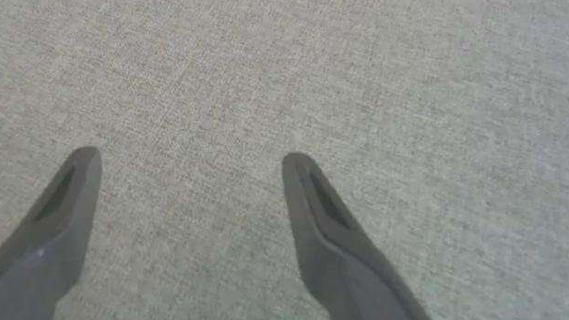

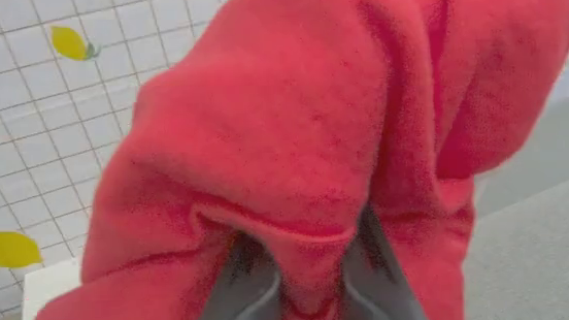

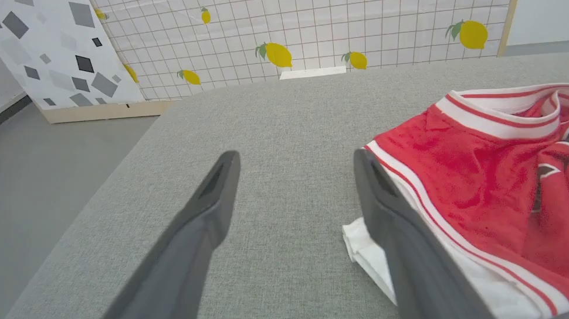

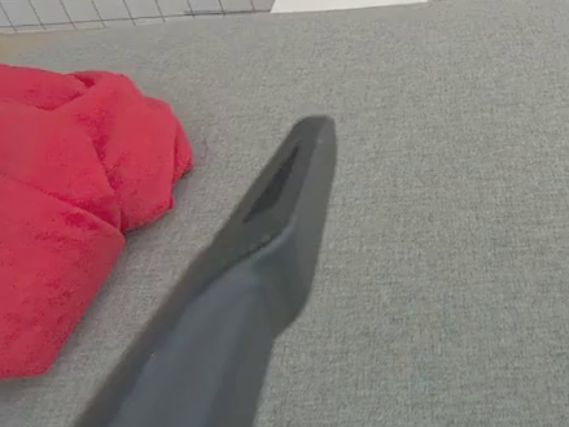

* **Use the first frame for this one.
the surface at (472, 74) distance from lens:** 17.2 centimeters.
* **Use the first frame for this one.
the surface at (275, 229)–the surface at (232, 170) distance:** 2.1 centimeters.
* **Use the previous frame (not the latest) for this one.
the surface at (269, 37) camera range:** 89.8 centimeters.
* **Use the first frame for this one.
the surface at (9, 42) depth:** 14.5 centimeters.
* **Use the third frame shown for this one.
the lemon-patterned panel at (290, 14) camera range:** 84.0 centimeters.
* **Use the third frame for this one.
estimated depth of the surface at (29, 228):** 88.6 centimeters.
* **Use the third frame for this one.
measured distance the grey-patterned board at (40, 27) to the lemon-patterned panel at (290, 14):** 91.2 centimeters.
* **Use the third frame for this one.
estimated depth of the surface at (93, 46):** 99.7 centimeters.
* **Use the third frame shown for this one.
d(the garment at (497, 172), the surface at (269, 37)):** 82.5 centimeters.
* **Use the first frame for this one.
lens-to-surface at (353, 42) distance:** 17.2 centimeters.
